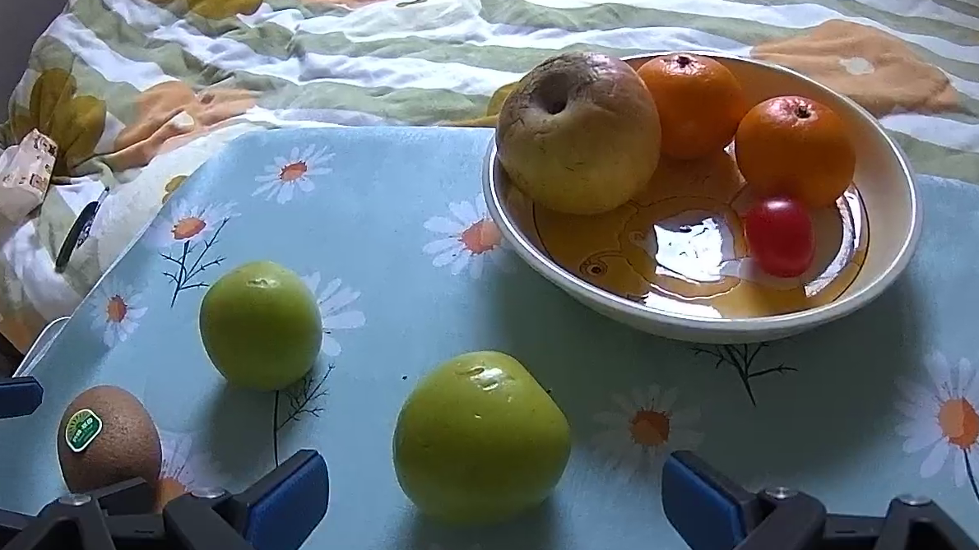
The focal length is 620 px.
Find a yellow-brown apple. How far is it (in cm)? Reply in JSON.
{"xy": [578, 131], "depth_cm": 23.1}
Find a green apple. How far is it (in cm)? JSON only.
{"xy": [481, 436], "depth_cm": 17.6}
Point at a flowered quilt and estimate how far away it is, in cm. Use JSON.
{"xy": [443, 15], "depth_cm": 90.4}
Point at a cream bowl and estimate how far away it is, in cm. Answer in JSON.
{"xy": [887, 270], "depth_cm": 19.7}
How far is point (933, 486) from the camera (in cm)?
17.4
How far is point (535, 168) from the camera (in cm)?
24.4
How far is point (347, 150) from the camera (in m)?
0.367
